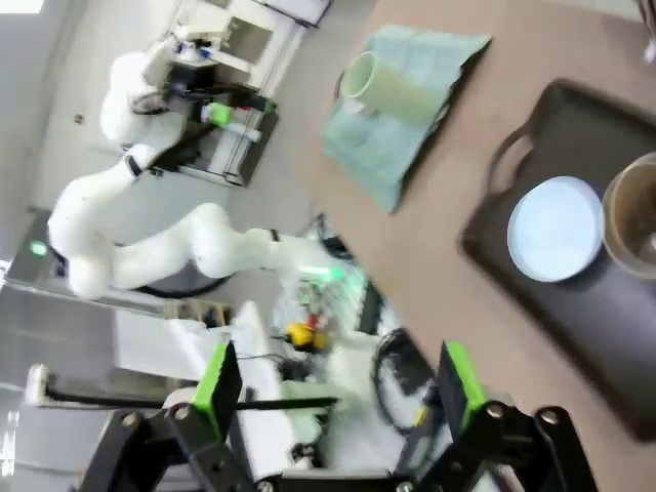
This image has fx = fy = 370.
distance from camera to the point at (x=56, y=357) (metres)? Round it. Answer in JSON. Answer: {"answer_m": 2.6}
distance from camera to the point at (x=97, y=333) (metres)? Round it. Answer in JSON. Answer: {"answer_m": 3.0}
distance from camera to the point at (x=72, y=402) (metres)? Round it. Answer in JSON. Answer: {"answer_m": 0.5}
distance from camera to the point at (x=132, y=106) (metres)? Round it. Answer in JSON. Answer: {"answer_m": 0.5}
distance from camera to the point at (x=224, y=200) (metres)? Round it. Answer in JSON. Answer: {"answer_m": 4.5}
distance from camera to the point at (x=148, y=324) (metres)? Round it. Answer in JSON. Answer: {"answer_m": 1.2}
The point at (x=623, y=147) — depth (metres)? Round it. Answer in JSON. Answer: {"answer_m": 0.3}
